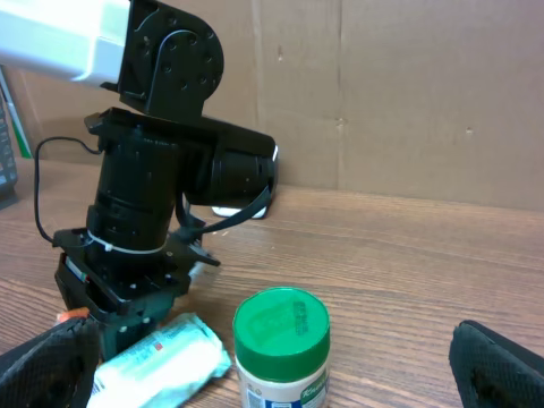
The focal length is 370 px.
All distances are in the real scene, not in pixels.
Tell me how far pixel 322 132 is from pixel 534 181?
324 millimetres

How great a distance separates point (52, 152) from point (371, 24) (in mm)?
838

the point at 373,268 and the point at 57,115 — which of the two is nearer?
the point at 373,268

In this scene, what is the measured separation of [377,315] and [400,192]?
11.79 inches

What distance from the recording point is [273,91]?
24.71 inches

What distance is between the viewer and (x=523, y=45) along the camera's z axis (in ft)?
1.535

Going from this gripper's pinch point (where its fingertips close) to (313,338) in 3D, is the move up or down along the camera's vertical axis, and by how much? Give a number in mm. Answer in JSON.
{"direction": "down", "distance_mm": 51}

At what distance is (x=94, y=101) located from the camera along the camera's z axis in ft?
2.707

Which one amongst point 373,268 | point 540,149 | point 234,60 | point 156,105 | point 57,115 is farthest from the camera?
point 57,115

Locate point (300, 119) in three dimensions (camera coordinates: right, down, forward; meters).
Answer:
(0.050, -0.145, 0.629)

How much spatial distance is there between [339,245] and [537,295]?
221 millimetres

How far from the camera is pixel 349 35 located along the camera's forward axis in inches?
21.45

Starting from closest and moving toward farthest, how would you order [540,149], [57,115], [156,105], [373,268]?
1. [156,105]
2. [373,268]
3. [540,149]
4. [57,115]

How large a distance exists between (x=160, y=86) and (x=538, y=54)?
1.619 ft

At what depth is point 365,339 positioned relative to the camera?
1.104ft

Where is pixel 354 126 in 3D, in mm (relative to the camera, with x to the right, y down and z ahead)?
(134, -127, 597)

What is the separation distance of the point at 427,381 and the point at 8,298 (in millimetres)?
447

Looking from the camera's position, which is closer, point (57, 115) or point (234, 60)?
point (234, 60)

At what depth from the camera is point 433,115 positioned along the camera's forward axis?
21.37 inches

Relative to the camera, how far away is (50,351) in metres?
0.077

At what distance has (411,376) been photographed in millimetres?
298

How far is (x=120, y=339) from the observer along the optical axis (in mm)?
281

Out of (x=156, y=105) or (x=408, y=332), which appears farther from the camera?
(x=408, y=332)

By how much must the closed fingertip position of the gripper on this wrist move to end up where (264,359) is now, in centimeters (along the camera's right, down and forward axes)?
(-0.6, 6.2, 13.2)

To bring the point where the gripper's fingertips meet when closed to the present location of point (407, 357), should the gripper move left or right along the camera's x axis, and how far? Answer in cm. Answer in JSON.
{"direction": "right", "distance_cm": 11.6}

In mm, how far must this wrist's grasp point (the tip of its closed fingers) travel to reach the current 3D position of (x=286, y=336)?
151

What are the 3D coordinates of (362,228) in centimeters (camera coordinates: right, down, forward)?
(12.8, 3.5, 52.3)
